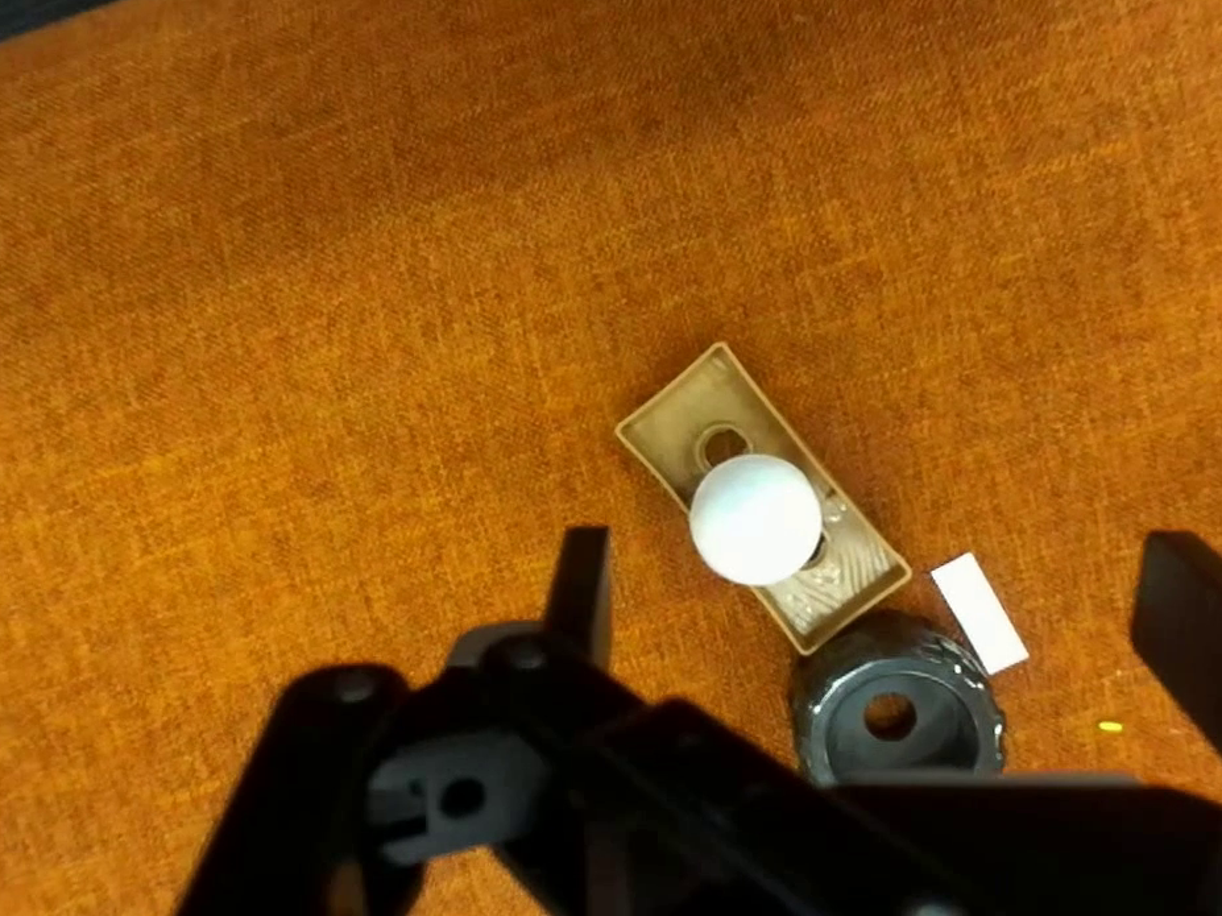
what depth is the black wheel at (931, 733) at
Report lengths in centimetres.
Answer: 28.9 cm
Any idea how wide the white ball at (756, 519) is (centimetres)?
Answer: 3.6 cm
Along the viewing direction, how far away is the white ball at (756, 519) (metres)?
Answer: 0.260 m
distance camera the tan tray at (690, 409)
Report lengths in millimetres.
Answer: 289 mm
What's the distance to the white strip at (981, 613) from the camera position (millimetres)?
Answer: 298 mm
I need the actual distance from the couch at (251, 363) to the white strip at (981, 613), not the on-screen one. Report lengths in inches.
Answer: 9.3 in
